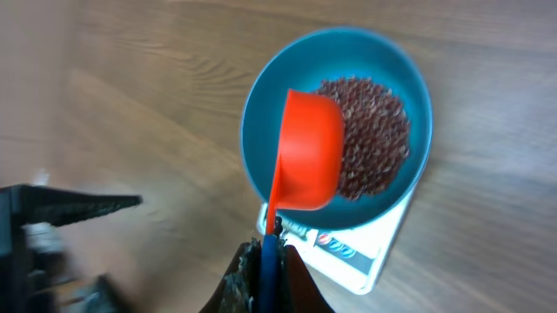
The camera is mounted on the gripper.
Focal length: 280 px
Determine whether the point at (307,73) or the point at (77,242) is closer to the camera.
The point at (307,73).
For the log: distance between the point at (297,57) and the point at (445,96)?
150 millimeters.
Between the point at (184,121) and the point at (297,57), which is at greater depth?
The point at (184,121).
How long would a straight line from the point at (251,60) to the point at (77,242) be?
622 millimeters.
What's the z-distance of the point at (33,85) from the camera?
707 millimeters.
Does the camera see the point at (251,60) from a shorter distance than the point at (445,96)? Return a boolean.
False
Checking: how far is the point at (184,121) from the point at (33,85)?
523 millimeters.
